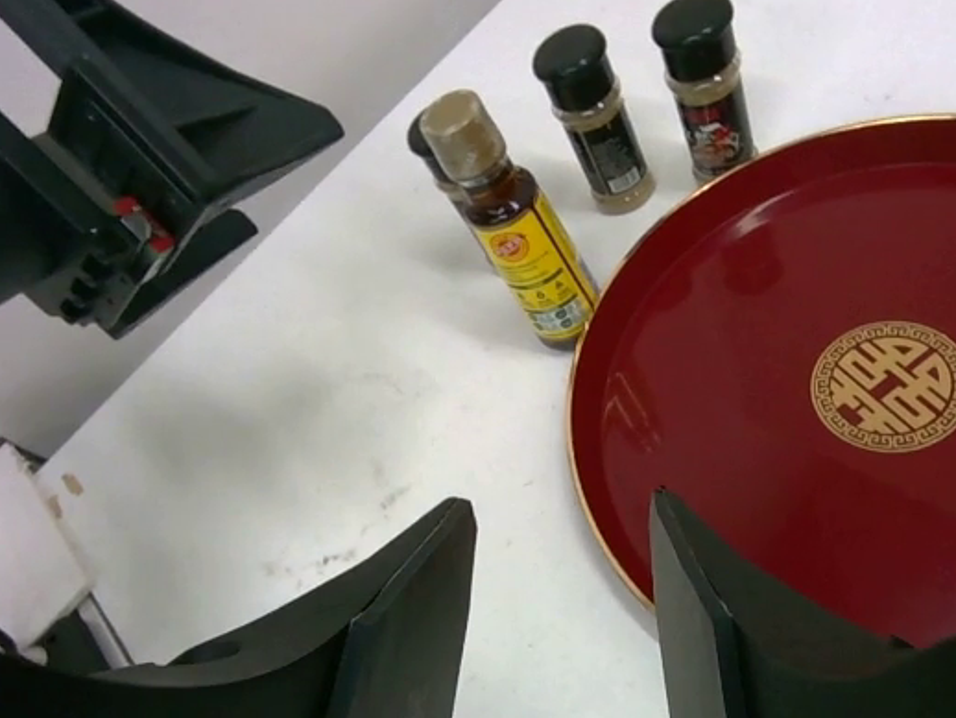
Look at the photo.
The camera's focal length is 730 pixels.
How long is the dark-lidded jar at (571, 61) physically?
Answer: 10.9 cm
I want to know how far the dark-lidded jar at (571, 61) is from the camera.
Answer: 37.2 cm
Quick check: width of the dark-lidded jar at (571, 61)?
Answer: 3.5 cm
Measured side to side, is the brown bottle at (517, 227) larger than 8 cm? Answer yes or no.
Answer: no
depth from camera for the brown bottle at (517, 227)
Answer: 34.1 cm
